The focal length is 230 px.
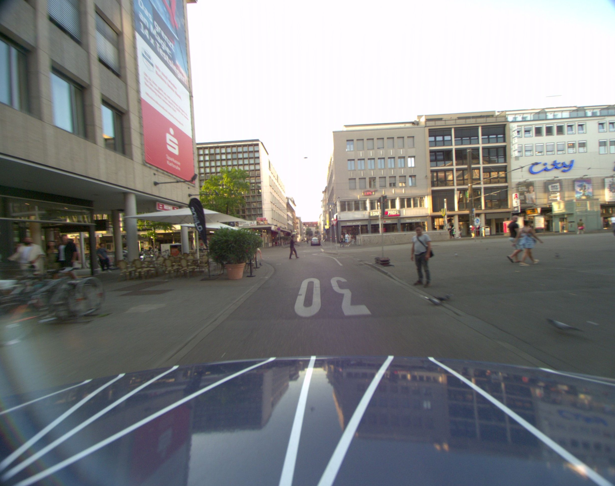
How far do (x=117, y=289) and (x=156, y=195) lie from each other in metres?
5.69

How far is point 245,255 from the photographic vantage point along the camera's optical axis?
809 centimetres

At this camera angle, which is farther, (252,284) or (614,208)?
(614,208)

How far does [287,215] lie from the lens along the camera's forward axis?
67998mm

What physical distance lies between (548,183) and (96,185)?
5512cm

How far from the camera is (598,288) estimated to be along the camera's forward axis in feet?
16.9

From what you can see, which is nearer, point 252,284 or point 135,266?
point 252,284

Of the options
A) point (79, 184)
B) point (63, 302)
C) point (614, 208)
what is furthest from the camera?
point (614, 208)

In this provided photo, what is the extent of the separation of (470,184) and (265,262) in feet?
105

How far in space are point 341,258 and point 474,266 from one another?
308 inches

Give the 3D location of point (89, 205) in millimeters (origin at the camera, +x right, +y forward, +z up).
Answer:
(-10961, 11849, 1868)

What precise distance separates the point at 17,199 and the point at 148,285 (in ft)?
20.0

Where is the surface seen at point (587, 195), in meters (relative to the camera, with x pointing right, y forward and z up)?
(45.48, 35.89, 7.78)

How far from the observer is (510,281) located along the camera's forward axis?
253 inches

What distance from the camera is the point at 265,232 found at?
40.6 metres

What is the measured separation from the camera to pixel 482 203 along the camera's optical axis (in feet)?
121

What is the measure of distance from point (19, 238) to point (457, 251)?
69.2 ft

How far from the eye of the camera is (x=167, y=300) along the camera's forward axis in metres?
6.44

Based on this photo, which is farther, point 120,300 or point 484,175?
point 484,175

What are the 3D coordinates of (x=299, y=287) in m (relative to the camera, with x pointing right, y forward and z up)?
(-0.25, 7.50, -1.47)

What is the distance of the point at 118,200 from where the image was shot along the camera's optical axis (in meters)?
11.8

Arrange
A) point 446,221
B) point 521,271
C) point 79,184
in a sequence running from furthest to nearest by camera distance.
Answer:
point 446,221, point 79,184, point 521,271

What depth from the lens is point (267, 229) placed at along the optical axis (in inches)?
1655
